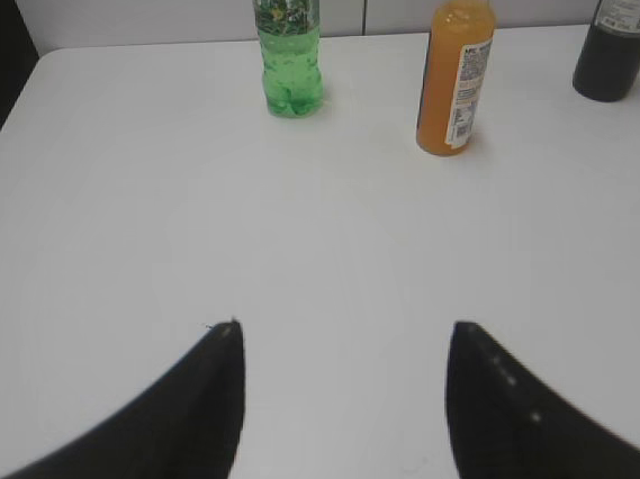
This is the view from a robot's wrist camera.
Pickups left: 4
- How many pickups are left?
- 4 pickups
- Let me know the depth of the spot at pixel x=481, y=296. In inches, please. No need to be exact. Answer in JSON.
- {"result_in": 16}
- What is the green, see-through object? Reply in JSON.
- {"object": "bottle"}
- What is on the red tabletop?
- The tabletop is white, not red; bottles are on it.
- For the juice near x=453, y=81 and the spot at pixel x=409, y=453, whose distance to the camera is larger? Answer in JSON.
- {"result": "juice near x=453, y=81"}
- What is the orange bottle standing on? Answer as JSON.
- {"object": "orange bottle", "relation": "on", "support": "white table"}
